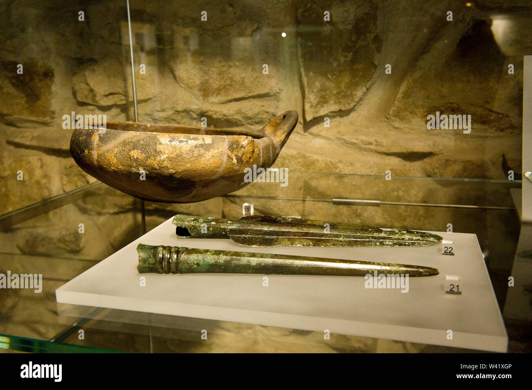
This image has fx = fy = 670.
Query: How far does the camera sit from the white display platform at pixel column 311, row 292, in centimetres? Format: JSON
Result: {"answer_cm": 58.7}
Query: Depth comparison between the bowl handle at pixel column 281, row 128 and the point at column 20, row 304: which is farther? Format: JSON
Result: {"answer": "bowl handle at pixel column 281, row 128"}
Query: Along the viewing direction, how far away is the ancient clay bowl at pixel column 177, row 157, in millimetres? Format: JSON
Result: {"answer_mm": 595}
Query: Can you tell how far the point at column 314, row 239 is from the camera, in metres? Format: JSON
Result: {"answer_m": 0.675}
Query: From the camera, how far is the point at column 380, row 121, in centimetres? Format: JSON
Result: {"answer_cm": 84.2}
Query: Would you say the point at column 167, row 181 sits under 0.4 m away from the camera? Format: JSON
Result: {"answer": false}
